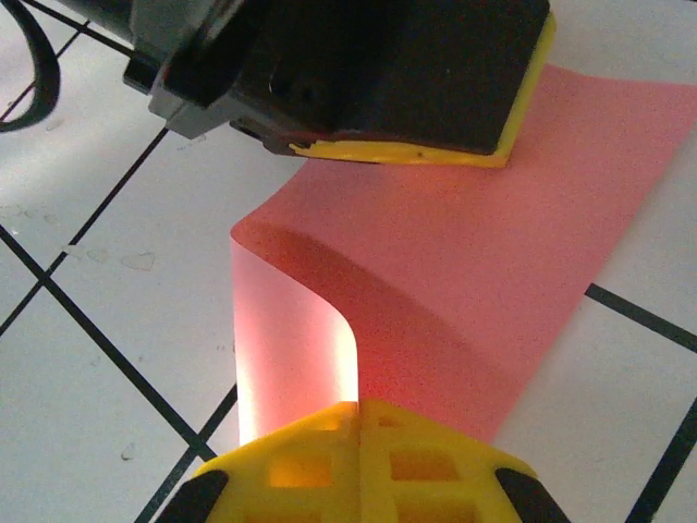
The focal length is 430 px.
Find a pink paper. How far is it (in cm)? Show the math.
Pixel: (455, 271)
Edge pixels: (233, 250), (608, 254)
Size in the image = sqrt((608 - 233)**2 + (254 - 250)**2) = 375 px
Physical size ~ 11.2 cm
Distance = focal length * physical size / size in the image = 430 * 11.2 / 375 = 12.8 cm
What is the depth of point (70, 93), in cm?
20.8
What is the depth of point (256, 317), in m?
0.111
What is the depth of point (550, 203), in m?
0.123
